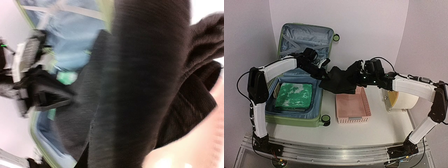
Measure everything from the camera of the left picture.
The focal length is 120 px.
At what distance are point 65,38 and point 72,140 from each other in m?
0.573

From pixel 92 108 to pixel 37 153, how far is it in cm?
74.6

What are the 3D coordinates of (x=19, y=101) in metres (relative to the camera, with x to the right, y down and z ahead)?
(-0.146, 0.027, 0.155)

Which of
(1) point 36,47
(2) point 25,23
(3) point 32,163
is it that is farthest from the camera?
(2) point 25,23

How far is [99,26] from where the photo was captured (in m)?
0.462

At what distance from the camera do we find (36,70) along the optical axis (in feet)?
0.654

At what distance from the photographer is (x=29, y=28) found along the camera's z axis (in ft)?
1.716

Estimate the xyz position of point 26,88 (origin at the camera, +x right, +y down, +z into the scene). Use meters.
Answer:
(-0.128, 0.006, 0.154)

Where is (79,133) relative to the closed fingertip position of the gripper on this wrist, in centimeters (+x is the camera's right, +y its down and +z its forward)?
(-4.3, 2.0, 6.9)

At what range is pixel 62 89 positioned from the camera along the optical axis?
0.192m

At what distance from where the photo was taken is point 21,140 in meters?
0.521

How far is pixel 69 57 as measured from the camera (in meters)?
0.489

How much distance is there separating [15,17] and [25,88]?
0.608 m

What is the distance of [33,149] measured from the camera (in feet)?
1.896

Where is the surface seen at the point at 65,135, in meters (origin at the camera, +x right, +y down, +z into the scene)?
(-0.071, 0.081, 0.171)

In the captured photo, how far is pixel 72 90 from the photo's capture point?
0.654 feet

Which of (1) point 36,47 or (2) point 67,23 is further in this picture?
(2) point 67,23

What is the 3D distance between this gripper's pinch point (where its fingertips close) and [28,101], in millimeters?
158

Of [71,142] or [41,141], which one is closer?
[71,142]

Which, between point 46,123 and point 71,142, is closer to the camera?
point 71,142

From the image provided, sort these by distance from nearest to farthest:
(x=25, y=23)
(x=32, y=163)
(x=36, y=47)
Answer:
(x=36, y=47) → (x=32, y=163) → (x=25, y=23)

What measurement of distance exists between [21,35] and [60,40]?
0.774 feet

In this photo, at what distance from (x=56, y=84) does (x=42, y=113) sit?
435 mm

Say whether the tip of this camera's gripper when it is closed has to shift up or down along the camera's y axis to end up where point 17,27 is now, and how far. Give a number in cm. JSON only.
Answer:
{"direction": "up", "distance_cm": 35.7}

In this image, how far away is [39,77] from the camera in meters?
0.181
